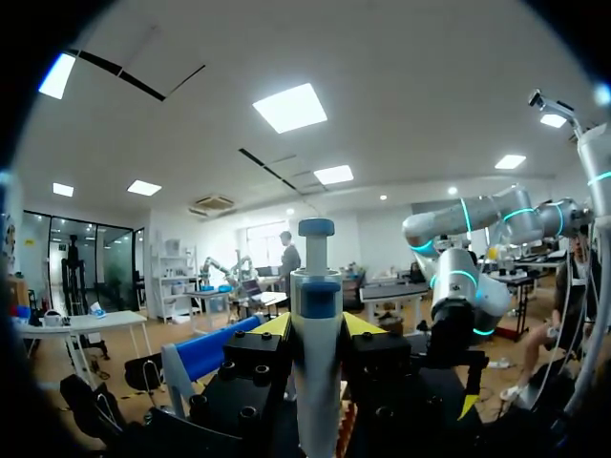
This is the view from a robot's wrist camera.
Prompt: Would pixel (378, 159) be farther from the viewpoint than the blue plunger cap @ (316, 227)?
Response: Yes.

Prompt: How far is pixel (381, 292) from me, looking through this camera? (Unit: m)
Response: ~2.128 m.

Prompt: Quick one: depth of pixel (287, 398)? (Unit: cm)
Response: ~43.6 cm.

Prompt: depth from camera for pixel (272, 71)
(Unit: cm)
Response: ~121.2 cm.

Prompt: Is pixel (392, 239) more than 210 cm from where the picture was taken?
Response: Yes.

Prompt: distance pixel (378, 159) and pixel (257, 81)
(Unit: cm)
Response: ~227.6 cm.

